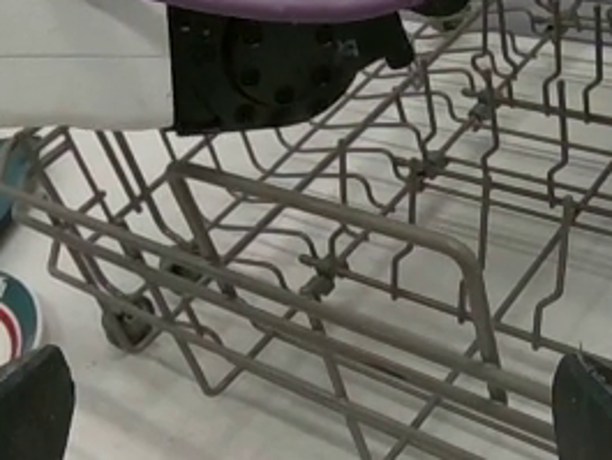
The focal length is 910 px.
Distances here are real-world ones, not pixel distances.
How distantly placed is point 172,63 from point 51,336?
0.36 metres

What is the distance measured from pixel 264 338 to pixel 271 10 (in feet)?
0.95

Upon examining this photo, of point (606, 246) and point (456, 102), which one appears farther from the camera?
point (456, 102)

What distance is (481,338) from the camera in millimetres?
290

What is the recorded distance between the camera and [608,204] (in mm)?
547

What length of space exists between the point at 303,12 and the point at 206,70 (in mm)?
48

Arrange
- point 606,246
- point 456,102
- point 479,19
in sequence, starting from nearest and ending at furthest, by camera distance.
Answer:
point 606,246
point 456,102
point 479,19

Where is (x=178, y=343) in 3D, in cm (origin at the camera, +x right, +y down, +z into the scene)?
(-7.5, 6.8, 54.0)

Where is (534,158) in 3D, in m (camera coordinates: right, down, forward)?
(0.152, -0.047, 0.597)

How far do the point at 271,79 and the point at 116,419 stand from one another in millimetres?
300

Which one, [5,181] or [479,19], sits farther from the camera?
[479,19]

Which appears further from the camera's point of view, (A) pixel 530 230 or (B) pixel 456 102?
(B) pixel 456 102

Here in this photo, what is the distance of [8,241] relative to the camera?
0.71m

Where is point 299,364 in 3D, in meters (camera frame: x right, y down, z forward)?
(-0.004, 0.078, 0.527)

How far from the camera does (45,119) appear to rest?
29.7 cm

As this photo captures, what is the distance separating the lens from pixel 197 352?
560mm

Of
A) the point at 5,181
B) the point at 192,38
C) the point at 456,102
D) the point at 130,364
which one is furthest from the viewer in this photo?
the point at 456,102

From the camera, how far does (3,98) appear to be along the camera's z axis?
289mm

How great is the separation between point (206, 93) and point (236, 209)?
14.59 inches

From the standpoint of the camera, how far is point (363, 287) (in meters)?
0.54

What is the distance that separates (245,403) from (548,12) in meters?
0.40

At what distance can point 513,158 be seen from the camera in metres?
0.60

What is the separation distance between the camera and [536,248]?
1.763ft
